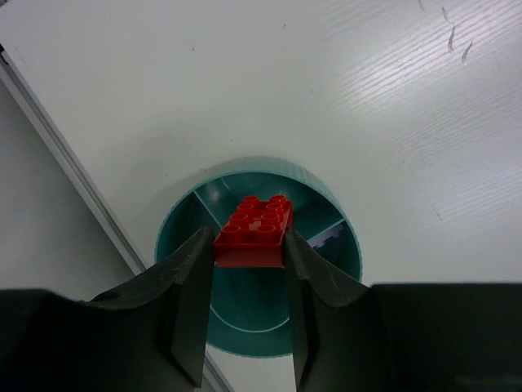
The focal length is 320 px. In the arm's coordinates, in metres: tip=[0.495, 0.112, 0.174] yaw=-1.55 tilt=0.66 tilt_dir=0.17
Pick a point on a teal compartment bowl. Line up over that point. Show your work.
Teal compartment bowl: at (249, 326)
Where the gripper would land: (249, 236)
Error right in the image ≈ -0.010 m
Error up in the image ≈ -0.081 m
Image right, in the arm's axes = (cos(yaw), sin(yaw)) = (cos(-1.55), sin(-1.55)) = (0.021, -1.000)
Image up, in the arm's axes = (-sin(yaw), cos(yaw)) = (1.000, 0.021)
Move = error right * image right + error up * image up = -0.010 * (0.021, -1.000) + (-0.081) * (1.000, 0.021) = (-0.081, 0.008) m
Target = tip + move = (0.495, 0.112) + (-0.081, 0.008) = (0.414, 0.120) m
Distance to move = sqrt((-0.081)^2 + 0.008^2) = 0.081 m
Lined up to begin with (within 0.02 m)? 0.081 >= 0.02, so no
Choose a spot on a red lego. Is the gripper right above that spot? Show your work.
Red lego: at (249, 241)
Where the gripper would land: (249, 236)
Error right in the image ≈ 0.001 m
Error up in the image ≈ -0.001 m
Image right, in the arm's axes = (cos(yaw), sin(yaw)) = (cos(-1.55), sin(-1.55)) = (0.021, -1.000)
Image up, in the arm's axes = (-sin(yaw), cos(yaw)) = (1.000, 0.021)
Move = error right * image right + error up * image up = 0.001 * (0.021, -1.000) + (-0.001) * (1.000, 0.021) = (-0.001, -0.001) m
Target = tip + move = (0.495, 0.112) + (-0.001, -0.001) = (0.494, 0.111) m
Distance to move = sqrt((-0.001)^2 + (-0.001)^2) = 0.001 m
Lined up (within 0.02 m)? 0.001 < 0.02, so yes
